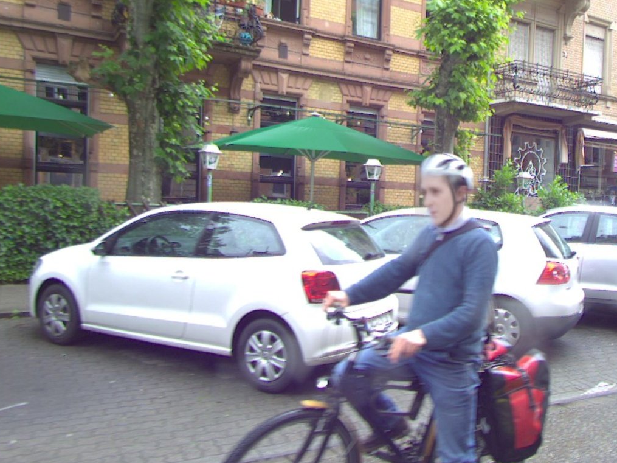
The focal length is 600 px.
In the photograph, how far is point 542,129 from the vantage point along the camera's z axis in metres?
18.4

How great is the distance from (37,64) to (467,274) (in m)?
12.4

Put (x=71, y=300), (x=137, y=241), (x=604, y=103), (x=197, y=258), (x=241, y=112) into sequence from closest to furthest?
(x=197, y=258)
(x=137, y=241)
(x=71, y=300)
(x=241, y=112)
(x=604, y=103)

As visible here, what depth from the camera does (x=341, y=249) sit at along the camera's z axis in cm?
491

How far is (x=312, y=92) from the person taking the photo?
49.3ft

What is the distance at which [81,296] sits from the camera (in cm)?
590

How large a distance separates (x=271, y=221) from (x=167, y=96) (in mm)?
6456

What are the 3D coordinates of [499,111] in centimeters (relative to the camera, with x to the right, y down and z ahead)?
(577, -348, 1747)

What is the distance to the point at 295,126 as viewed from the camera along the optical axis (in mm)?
12186

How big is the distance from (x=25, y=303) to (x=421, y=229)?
240 inches

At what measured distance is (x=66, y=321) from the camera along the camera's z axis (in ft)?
19.6

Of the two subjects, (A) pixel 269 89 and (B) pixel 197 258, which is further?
(A) pixel 269 89

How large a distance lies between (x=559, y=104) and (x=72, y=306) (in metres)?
15.6

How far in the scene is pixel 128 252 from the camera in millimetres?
5659

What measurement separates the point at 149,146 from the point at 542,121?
12.7 metres

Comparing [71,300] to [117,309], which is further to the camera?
[71,300]

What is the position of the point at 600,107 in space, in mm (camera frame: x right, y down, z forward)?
(10064, -4100, 19601)

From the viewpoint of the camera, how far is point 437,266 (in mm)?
2434

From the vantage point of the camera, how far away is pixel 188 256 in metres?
5.28

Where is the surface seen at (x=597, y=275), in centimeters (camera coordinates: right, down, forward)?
(379, 55, 750)

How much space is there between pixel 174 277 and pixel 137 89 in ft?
19.4

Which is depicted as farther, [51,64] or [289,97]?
[289,97]

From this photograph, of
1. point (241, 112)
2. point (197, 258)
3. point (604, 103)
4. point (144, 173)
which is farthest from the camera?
point (604, 103)
